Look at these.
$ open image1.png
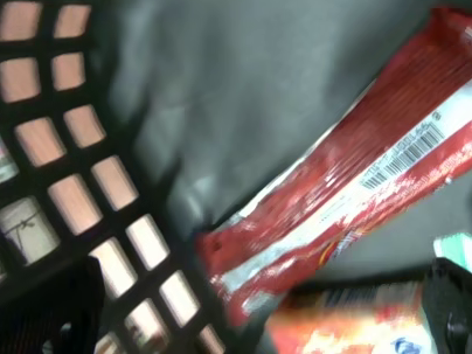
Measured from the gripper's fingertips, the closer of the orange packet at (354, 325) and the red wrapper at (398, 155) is the red wrapper.
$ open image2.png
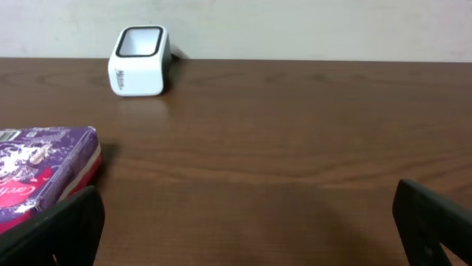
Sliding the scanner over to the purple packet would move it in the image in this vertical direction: down.
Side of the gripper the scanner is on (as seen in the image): left
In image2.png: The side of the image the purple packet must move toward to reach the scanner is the right.
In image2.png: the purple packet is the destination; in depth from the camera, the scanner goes closer
